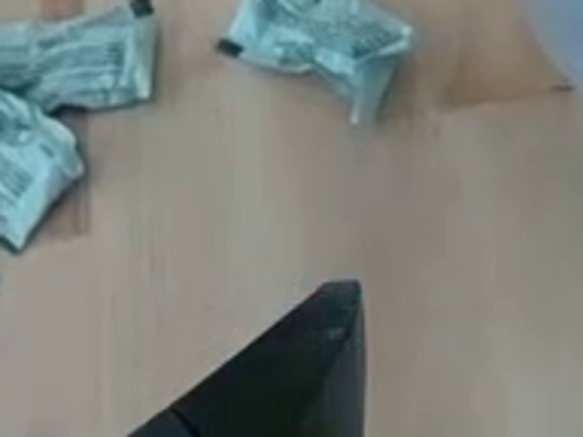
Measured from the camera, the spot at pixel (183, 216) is 0.241 m away.
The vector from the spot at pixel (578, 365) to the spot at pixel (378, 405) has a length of 0.044 m.
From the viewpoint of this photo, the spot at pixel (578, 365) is 0.206 m away.
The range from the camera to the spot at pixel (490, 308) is 0.215 m.
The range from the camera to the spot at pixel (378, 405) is 0.213 m.
